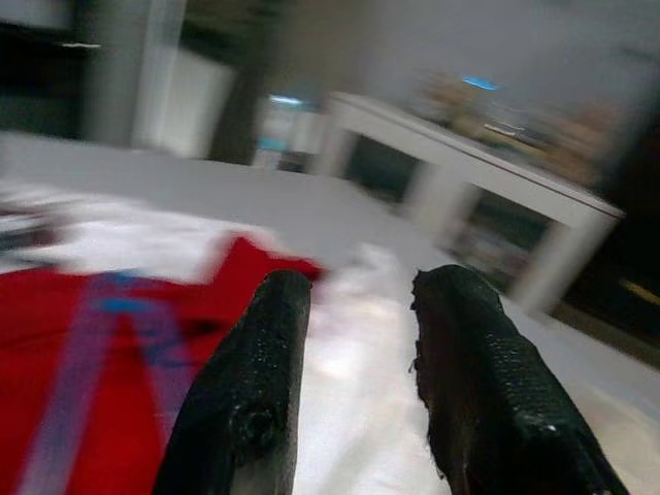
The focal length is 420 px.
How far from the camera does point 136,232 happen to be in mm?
526

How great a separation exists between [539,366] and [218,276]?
36.9 centimetres

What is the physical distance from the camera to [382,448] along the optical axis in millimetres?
337

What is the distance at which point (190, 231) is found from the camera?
578mm

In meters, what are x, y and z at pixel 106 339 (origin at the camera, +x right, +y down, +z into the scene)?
(-0.165, 0.072, 0.308)

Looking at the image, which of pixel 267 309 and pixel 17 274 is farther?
pixel 17 274

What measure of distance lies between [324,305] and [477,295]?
360 mm

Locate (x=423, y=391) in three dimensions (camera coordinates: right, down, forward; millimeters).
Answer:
(21, 33, 93)

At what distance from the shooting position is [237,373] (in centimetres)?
6.2

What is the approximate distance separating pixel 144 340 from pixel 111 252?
0.197m

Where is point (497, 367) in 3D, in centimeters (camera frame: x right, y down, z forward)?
(2.5, 1.9, 6.3)

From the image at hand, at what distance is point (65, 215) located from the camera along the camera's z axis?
0.510m

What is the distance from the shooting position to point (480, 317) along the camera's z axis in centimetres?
7.3

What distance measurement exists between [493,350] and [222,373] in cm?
4.2

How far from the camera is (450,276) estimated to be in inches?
3.54

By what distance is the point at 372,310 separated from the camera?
1.481ft

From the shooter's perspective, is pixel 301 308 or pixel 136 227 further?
pixel 136 227

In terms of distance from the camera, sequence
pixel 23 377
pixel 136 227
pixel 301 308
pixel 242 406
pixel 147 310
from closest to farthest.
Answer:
pixel 242 406 < pixel 301 308 < pixel 23 377 < pixel 147 310 < pixel 136 227

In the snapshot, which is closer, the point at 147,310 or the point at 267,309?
the point at 267,309

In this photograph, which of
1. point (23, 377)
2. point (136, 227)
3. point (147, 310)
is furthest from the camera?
point (136, 227)

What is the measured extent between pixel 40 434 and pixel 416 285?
0.772 feet

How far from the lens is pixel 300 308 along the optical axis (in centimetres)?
8.4

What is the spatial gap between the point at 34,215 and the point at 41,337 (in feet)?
0.856
